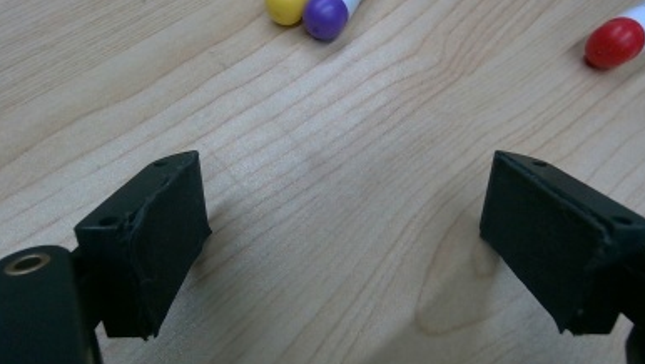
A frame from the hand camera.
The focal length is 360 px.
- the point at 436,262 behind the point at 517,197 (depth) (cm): 2.2
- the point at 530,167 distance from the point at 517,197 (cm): 0.7
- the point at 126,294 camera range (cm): 5.6
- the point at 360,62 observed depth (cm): 12.5
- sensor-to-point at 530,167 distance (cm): 7.5
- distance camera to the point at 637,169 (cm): 10.9
